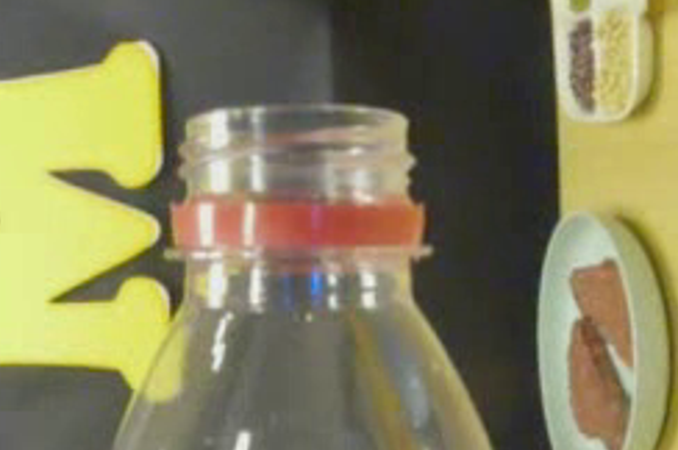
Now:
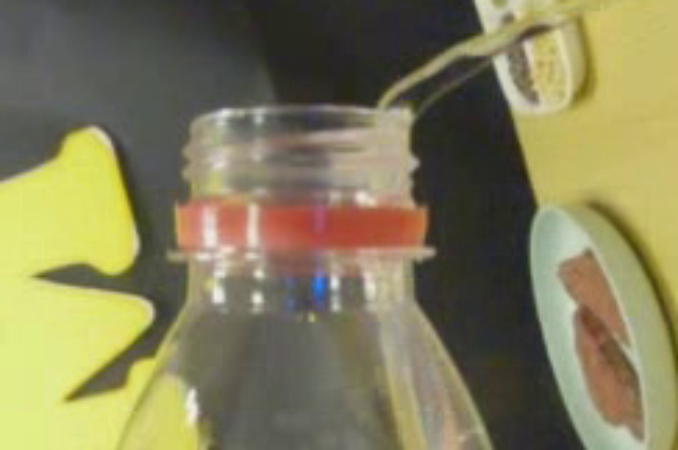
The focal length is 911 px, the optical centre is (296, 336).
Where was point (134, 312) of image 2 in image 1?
[140, 229]
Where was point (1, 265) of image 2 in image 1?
[19, 155]
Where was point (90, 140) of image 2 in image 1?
[137, 52]
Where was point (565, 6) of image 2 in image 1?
[648, 23]
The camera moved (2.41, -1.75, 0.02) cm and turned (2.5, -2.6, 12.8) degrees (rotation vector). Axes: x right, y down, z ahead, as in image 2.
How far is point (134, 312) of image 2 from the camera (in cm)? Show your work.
In image 1: (140, 229)
Lens distortion: too large to triangulate
Depth ≈ 81.3 cm
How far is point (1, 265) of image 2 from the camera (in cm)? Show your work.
In image 1: (19, 155)
Lens distortion: too large to triangulate
Depth ≈ 82.5 cm
